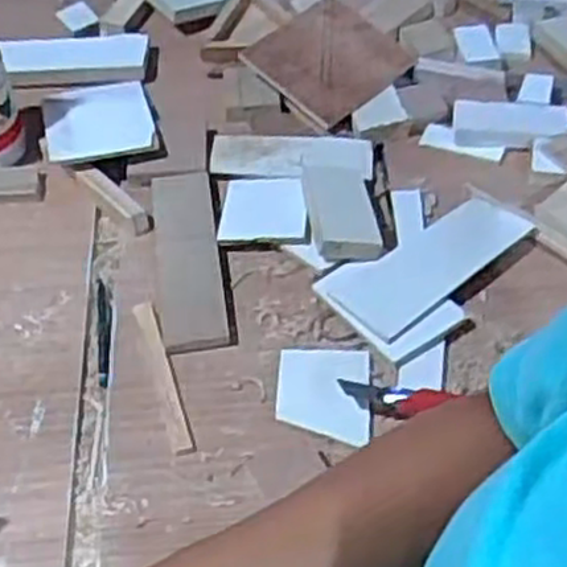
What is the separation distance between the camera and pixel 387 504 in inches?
14.77

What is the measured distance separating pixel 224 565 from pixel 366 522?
0.059 metres

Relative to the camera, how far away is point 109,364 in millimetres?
742

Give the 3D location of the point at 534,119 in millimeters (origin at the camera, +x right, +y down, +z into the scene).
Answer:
(227, -148, 883)

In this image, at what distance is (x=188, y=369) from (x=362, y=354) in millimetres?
134

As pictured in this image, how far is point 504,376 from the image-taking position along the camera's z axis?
0.402m

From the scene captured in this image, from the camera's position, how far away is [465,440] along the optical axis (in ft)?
1.284

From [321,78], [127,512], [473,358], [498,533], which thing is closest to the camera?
[498,533]

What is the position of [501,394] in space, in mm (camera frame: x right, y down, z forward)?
(90, 46, 399)

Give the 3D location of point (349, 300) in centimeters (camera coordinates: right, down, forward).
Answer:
(5.2, 1.4, 75.7)

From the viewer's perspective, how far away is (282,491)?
0.661 meters

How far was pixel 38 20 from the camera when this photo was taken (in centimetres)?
108.8

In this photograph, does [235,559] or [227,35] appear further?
[227,35]

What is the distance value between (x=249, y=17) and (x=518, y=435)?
69.4cm

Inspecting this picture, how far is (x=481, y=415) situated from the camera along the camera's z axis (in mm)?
404

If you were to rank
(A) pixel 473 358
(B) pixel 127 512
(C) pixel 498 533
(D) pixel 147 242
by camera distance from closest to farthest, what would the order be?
(C) pixel 498 533
(B) pixel 127 512
(A) pixel 473 358
(D) pixel 147 242

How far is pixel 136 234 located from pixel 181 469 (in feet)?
0.790

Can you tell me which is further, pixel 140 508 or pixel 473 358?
pixel 473 358

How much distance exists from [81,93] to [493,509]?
28.86 inches

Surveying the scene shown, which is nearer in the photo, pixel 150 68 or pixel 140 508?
pixel 140 508

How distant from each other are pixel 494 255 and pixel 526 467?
0.480 meters

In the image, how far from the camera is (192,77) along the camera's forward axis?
0.952 m

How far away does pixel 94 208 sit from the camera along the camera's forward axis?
848 millimetres
